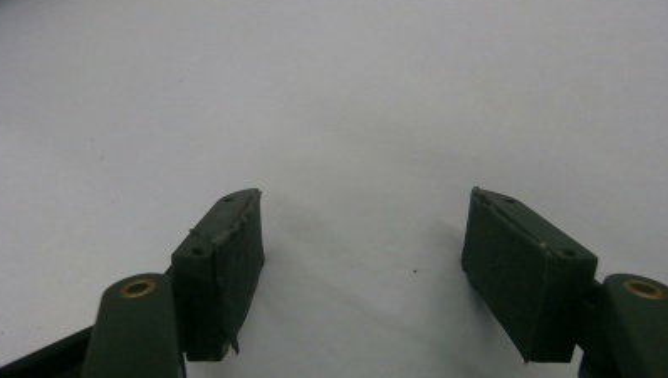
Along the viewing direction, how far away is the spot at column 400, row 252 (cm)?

Approximately 10.9 centimetres.

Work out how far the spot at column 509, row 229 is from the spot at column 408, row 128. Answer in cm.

Close to 6.7 centimetres.

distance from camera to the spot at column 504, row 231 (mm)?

It's 75 millimetres away.

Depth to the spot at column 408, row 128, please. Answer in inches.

The spot at column 408, row 128 sits about 5.2 inches away.

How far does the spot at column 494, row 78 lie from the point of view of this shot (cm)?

I'd estimate 14.7 centimetres.

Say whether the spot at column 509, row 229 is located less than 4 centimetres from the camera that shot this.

no

